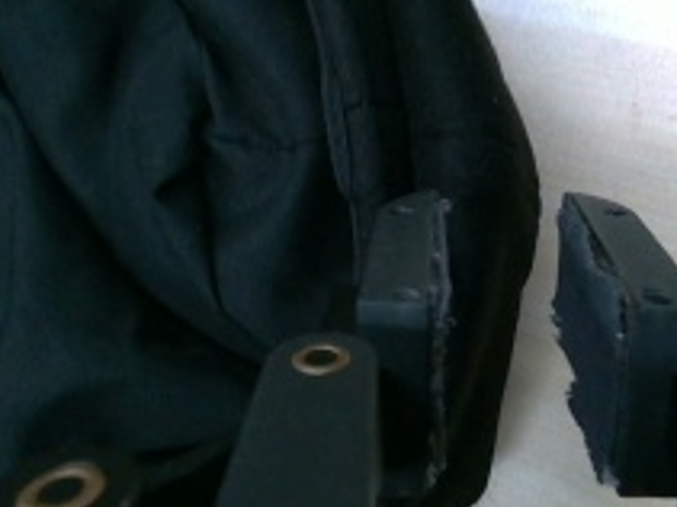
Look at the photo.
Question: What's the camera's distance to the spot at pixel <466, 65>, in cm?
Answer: Approximately 12.3 centimetres

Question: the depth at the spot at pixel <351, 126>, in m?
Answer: Approximately 0.125 metres

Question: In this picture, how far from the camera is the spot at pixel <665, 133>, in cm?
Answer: Approximately 16.7 centimetres

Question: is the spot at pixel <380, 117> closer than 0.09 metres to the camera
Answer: No

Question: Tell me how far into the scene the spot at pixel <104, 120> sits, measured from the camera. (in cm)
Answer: Approximately 16.9 centimetres

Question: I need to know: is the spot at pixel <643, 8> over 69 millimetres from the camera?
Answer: Yes

